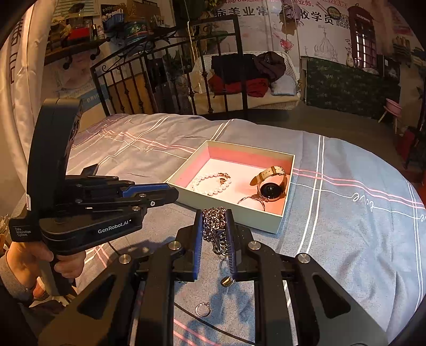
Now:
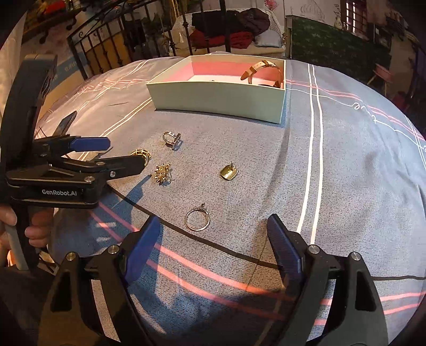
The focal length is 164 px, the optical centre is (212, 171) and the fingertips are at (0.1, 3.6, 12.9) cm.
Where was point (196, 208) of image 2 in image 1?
[203, 303]
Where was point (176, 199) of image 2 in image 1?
[191, 295]
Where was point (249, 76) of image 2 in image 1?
[258, 183]
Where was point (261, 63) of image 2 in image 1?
[270, 171]
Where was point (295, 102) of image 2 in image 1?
[296, 203]
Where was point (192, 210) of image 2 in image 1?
[201, 304]
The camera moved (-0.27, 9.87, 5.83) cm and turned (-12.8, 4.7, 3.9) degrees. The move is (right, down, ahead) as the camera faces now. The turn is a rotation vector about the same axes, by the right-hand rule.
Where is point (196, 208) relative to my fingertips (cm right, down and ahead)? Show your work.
In image 1: (203, 303)
Lens distortion: too large to triangulate
Depth ≈ 13.2 cm
Right of the camera = (x − centre x) × depth / focal length = (196 − 212) × 13.2 / 164 = -1.3 cm
Down from the camera = (y − centre y) × depth / focal length = (208 − 171) × 13.2 / 164 = 3.0 cm
From the fingertips = (right, down, depth) − fingertips = (-1.3, 3.0, 13.2) − (0.1, 3.6, 12.9) = (-1.4, -0.6, 0.3) cm
Would the fingertips close on that exact spot? yes
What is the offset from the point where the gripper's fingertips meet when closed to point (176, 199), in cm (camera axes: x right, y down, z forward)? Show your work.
In image 1: (191, 295)
Lens distortion: too large to triangulate
Depth ≈ 13.9 cm
Right of the camera = (x − centre x) × depth / focal length = (176 − 212) × 13.9 / 164 = -3.1 cm
Down from the camera = (y − centre y) × depth / focal length = (199 − 171) × 13.9 / 164 = 2.4 cm
From the fingertips = (right, down, depth) − fingertips = (-3.1, 2.4, 13.9) − (0.1, 3.6, 12.9) = (-3.2, -1.2, 1.0) cm
Would the fingertips close on that exact spot? maybe
